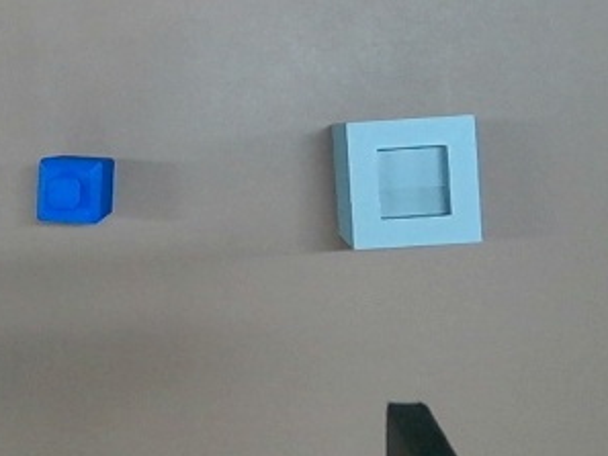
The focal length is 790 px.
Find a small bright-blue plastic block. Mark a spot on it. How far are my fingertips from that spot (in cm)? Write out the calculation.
Where the fingertips would meet: at (160, 400), depth ≈ 15.5 cm
Small bright-blue plastic block: at (74, 185), depth ≈ 56.0 cm
Forward = object depth - fingertip depth = 56.0 - 15.5 = 40.5 cm
Right of the fingertips ≈ -8.6 cm
Down from the fingertips ≈ -1.4 cm
Total distance = √(forward² + right² + down²) = √(40.5² + (-8.6)² + (-1.4)²) = 41.4 cm
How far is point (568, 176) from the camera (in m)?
0.63
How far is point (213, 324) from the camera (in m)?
0.64
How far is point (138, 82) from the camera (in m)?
0.64
